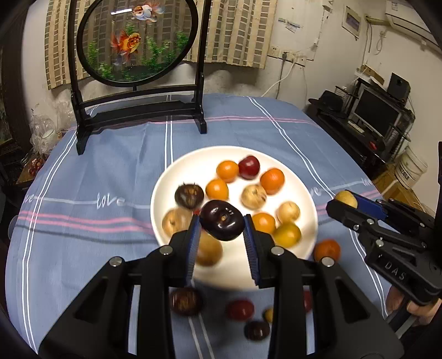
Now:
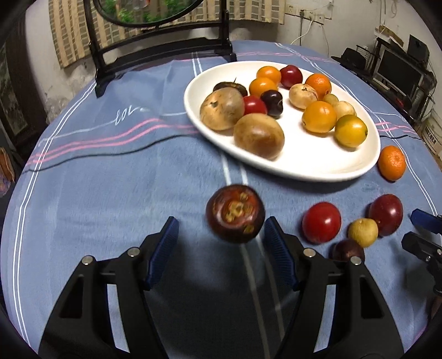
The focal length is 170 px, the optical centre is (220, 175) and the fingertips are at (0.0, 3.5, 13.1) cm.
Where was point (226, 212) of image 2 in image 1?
[178, 302]
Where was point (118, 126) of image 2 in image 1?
[100, 211]
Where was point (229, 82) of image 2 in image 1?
[189, 185]
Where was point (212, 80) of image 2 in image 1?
[176, 176]
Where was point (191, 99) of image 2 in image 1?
[156, 207]
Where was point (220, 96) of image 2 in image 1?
[177, 218]
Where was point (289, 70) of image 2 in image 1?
[248, 162]
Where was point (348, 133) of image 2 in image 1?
[281, 240]
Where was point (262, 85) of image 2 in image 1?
[215, 189]
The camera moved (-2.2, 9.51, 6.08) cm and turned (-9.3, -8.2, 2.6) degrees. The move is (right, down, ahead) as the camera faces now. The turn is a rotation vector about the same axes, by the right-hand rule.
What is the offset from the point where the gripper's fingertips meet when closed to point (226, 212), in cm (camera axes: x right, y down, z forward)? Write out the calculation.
Match in image 1: (178, 302)
Lens distortion: too large to triangulate
Estimated depth ≈ 10.7 cm
Right of the camera = (x - centre x) × depth / focal length = (226 - 220) × 10.7 / 170 = 0.4 cm
Down from the camera = (y - centre y) × depth / focal length = (212 - 175) × 10.7 / 170 = 2.3 cm
From the fingertips = (right, down, depth) - fingertips = (0.4, 2.3, 10.7) - (0.0, 3.5, 13.1) = (0.4, -1.2, -2.4) cm
Between the fingers? maybe
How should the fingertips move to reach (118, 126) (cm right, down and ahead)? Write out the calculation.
Match in image 1: (100, 211)
Lens distortion: too large to triangulate
Estimated depth ≈ 19.5 cm
Right of the camera ≈ -13.9 cm
Down from the camera ≈ -6.6 cm
From the fingertips = (right, down, depth) - fingertips = (-13.9, -6.6, 19.5) - (0.0, 3.5, 13.1) = (-13.9, -10.1, 6.4) cm
Between the fingers? no
